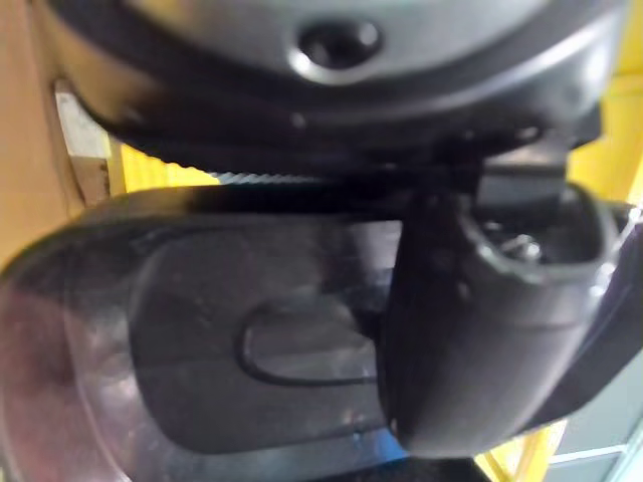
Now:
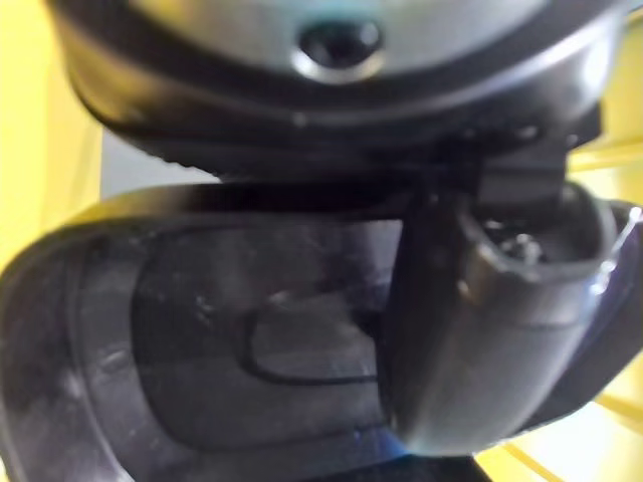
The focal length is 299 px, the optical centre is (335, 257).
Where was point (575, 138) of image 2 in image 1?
on the gripper
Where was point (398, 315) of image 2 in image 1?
on the gripper
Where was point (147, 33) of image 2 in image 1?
on the gripper
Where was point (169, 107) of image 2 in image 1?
on the gripper
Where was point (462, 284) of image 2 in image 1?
on the gripper
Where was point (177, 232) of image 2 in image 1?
on the gripper
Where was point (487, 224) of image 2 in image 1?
on the gripper
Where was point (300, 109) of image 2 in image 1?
on the gripper
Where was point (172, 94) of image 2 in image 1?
on the gripper
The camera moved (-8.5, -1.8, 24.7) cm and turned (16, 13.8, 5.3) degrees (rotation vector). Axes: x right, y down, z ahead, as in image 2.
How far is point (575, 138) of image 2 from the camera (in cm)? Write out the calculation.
Match in image 1: it moves with the camera, so can't triangulate
Estimated depth ≈ 4.6 cm
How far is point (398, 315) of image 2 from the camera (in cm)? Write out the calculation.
Match in image 1: it moves with the camera, so can't triangulate
Estimated depth ≈ 6.1 cm
